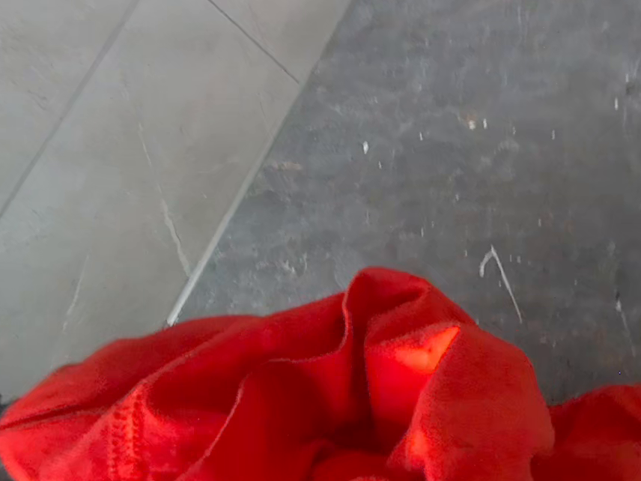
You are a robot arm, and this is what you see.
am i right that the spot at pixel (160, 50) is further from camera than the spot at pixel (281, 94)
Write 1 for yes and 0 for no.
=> 0
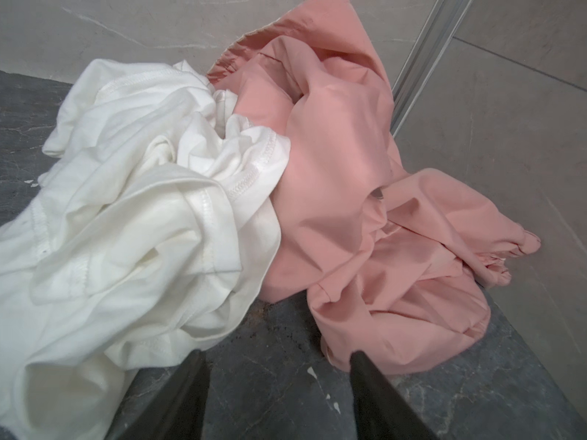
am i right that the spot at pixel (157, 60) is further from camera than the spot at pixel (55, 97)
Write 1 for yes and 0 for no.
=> 1
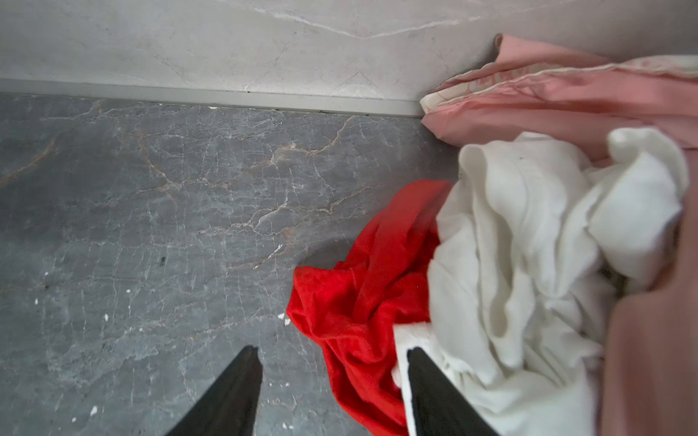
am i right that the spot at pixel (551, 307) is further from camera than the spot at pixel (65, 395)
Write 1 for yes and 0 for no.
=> 0
